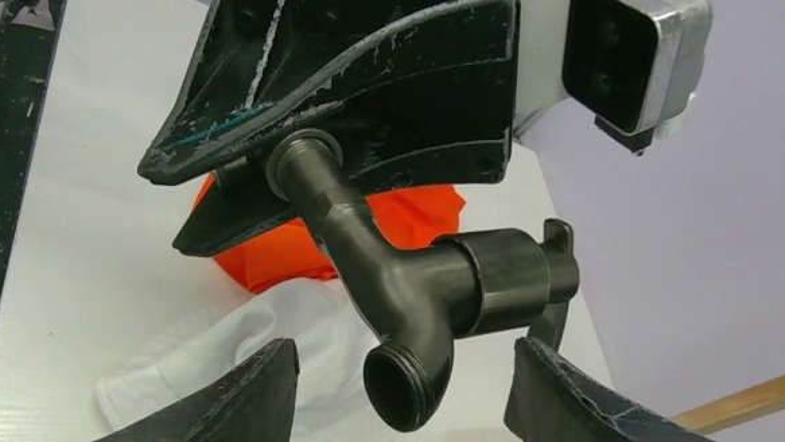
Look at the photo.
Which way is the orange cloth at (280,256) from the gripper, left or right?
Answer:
left
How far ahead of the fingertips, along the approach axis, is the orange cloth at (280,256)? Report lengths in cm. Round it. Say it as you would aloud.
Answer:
twenty-five centimetres
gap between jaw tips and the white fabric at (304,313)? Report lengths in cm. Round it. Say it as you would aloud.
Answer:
thirty-one centimetres
